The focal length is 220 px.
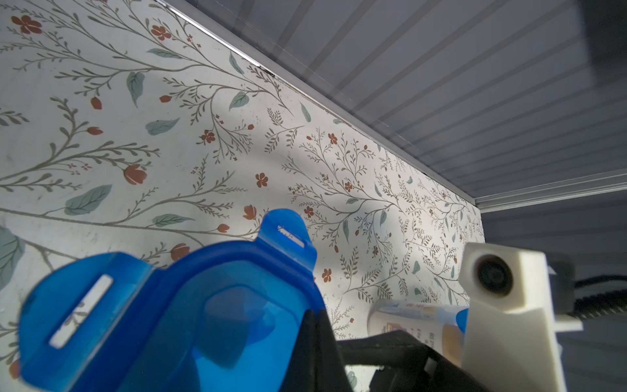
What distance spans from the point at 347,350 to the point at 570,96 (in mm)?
496

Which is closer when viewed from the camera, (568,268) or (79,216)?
(568,268)

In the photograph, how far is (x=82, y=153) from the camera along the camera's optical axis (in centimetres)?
17.2

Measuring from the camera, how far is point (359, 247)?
33.2cm

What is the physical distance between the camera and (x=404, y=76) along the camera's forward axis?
0.337 m

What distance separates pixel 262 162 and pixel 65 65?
0.576 ft

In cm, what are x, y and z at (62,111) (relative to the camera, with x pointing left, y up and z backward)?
(19.4, 6.2, -17.0)

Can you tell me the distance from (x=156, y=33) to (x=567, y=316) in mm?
370

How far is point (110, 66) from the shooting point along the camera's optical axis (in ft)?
0.640

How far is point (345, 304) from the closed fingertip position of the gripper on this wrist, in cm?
22.0

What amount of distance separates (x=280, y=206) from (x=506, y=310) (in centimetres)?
21.2

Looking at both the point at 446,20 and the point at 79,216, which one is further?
the point at 446,20

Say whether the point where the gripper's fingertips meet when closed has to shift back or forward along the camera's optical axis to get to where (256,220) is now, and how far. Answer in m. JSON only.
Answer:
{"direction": "forward", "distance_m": 0.150}

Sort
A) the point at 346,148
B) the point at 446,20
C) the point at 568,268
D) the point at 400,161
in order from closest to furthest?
the point at 568,268 < the point at 446,20 < the point at 346,148 < the point at 400,161

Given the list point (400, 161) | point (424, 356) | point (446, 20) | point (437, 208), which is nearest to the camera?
point (424, 356)

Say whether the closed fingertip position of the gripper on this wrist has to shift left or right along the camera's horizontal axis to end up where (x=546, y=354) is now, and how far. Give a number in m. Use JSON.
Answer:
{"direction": "right", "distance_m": 0.104}

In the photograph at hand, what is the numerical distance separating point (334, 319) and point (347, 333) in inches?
1.05

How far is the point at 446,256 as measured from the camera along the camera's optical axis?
1.602ft

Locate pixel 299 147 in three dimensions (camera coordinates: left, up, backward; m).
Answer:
(0.018, 0.063, -0.304)

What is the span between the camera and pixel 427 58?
0.308m

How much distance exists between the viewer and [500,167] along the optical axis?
1.764ft

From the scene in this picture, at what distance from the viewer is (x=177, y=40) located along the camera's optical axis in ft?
0.772

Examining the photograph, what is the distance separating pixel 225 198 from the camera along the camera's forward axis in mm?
230

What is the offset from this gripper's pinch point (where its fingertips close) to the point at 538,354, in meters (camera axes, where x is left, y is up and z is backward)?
(-0.102, -0.017, -0.004)

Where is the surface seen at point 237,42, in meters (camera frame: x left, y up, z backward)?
(0.097, 0.185, -0.283)

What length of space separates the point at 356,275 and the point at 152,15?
37.4cm

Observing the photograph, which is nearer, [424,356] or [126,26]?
[424,356]
